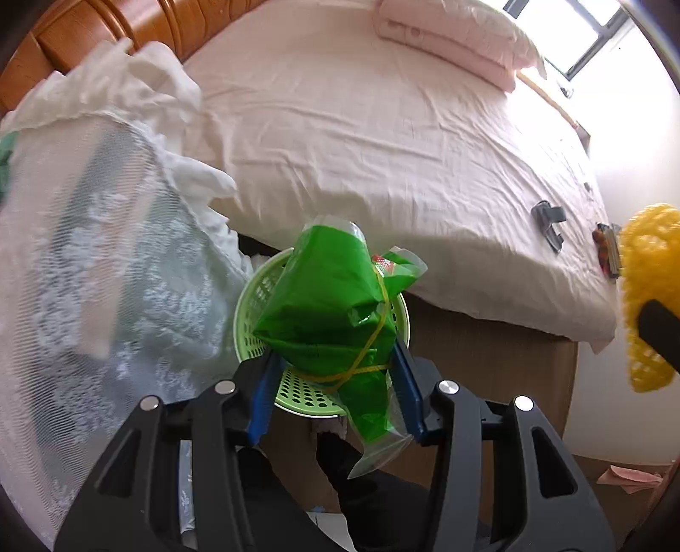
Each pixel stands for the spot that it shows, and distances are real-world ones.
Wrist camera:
What's the distance between the spot at pixel column 484, row 132 and the spot at pixel column 399, row 207?
47.3 cm
What's the distance between the spot at pixel column 414, row 176 and the spot at pixel column 205, row 159?
42.6 cm
What's the distance between the spot at pixel column 177, row 256 and the spot at pixel column 265, row 155?
32.2 cm
Does the spot at pixel column 399, row 207 appear deeper in the image than the spot at pixel column 484, row 132? True or false?
false
Can you tell how far the spot at pixel column 414, row 176 is from the camera?
50.0 cm
Tell me which of the spot at pixel column 265, row 155 and the spot at pixel column 177, row 256 sits nearer to the lens.
the spot at pixel column 177, row 256
